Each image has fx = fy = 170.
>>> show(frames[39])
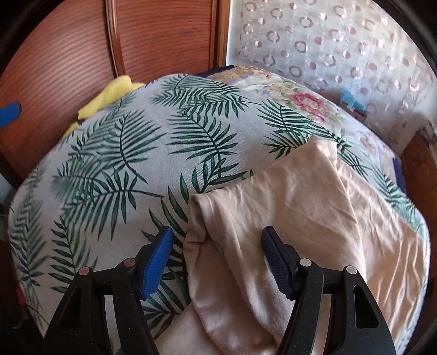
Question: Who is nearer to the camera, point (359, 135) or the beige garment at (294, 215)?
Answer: the beige garment at (294, 215)

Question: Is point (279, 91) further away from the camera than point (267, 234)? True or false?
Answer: true

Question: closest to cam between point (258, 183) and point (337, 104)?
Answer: point (258, 183)

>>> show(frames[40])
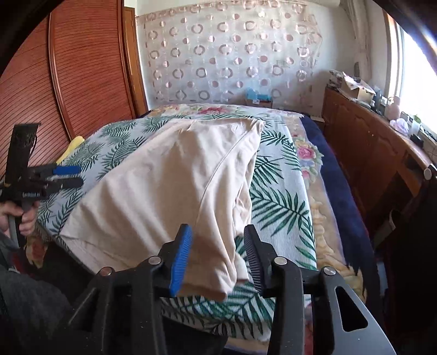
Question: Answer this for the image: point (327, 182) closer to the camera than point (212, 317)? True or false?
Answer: false

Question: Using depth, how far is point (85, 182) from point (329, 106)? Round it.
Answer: 213 cm

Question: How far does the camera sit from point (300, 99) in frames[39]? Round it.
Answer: 84 cm

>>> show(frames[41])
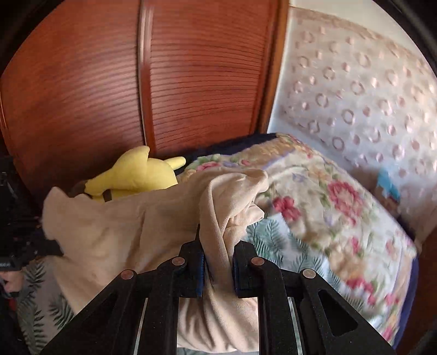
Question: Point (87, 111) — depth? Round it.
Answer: 39 cm

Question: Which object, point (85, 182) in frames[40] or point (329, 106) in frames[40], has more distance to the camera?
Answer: point (329, 106) in frames[40]

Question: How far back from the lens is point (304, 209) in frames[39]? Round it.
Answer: 12 cm

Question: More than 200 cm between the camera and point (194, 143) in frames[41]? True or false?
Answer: false

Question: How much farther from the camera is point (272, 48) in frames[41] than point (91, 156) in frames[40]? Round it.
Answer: 33 cm

